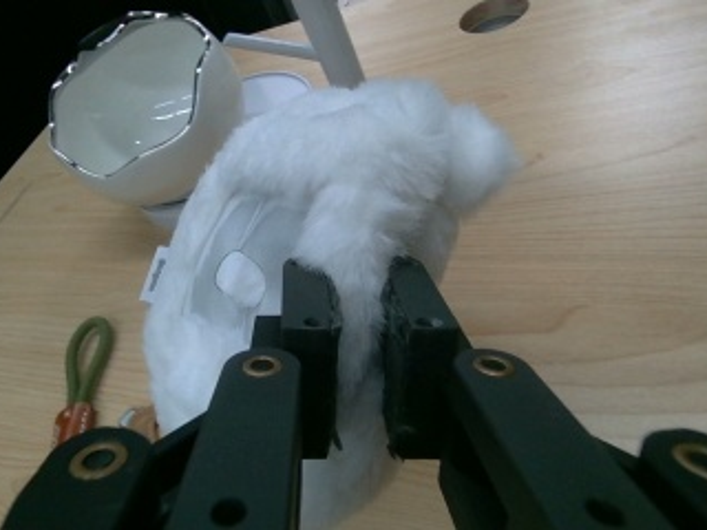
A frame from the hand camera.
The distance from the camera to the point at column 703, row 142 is 24.1 cm.
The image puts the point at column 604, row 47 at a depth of 30.4 cm.
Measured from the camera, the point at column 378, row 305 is 9.2 cm away.
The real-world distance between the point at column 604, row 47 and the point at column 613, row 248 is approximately 15.4 cm.
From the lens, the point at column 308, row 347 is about 7.8 cm away.
